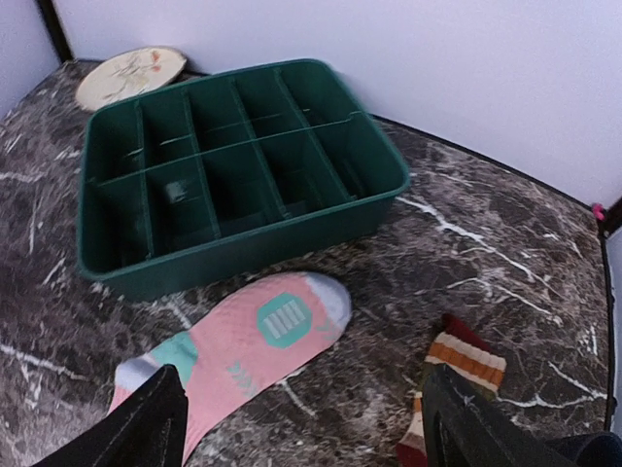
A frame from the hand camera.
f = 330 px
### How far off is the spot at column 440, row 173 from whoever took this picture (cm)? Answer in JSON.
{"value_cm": 41.7}

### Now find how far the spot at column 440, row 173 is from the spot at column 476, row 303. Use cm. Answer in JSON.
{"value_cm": 18.2}

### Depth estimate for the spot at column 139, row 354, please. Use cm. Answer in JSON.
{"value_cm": 27.7}

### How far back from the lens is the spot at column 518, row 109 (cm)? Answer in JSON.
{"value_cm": 38.1}

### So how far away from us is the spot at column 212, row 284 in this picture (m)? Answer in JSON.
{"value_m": 0.320}

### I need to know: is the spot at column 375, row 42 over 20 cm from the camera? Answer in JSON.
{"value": true}

